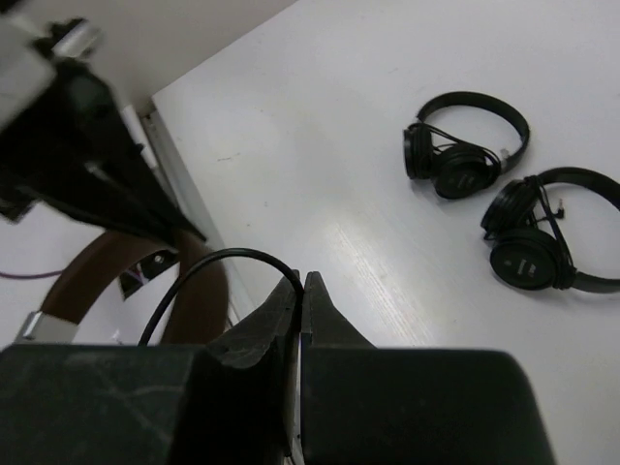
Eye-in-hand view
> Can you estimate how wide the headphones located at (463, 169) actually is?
0.142 meters
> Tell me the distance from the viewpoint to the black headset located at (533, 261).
0.384 meters
